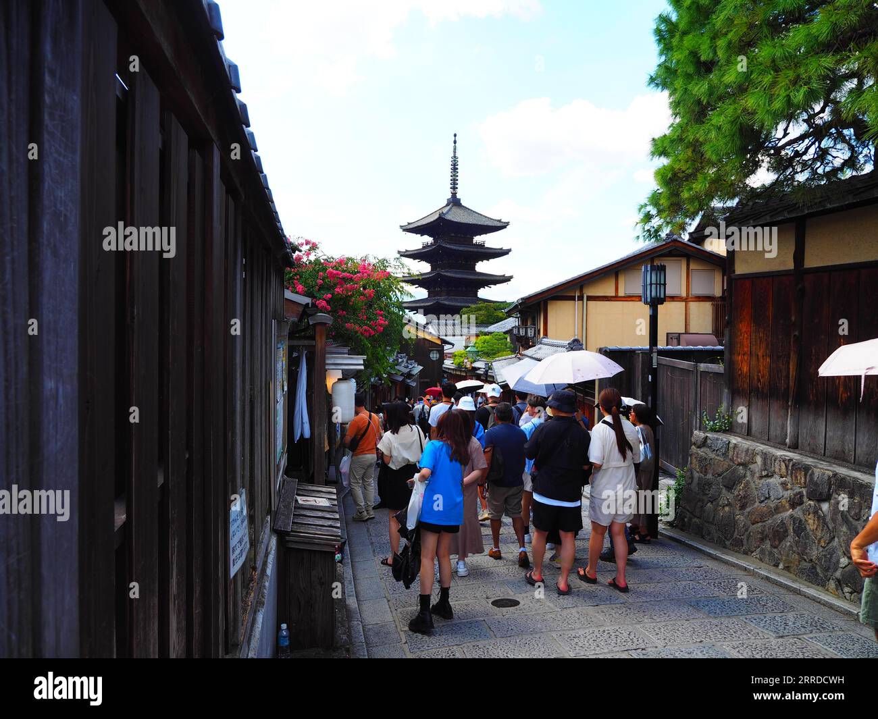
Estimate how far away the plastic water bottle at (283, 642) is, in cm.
523.8
